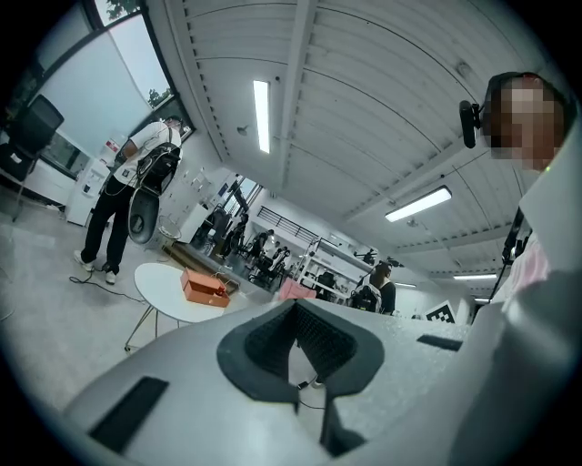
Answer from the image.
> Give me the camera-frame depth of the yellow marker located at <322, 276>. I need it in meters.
Not in view
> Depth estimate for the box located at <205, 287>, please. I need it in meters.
0.68 metres
